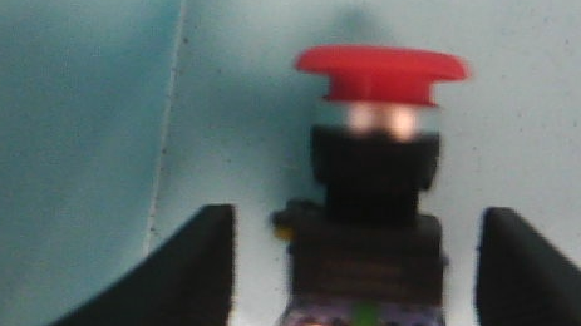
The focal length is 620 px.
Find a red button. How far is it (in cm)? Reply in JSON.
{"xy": [374, 73], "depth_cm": 13.4}
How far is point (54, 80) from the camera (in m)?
0.117
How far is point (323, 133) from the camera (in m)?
0.138
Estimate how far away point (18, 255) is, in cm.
11.3
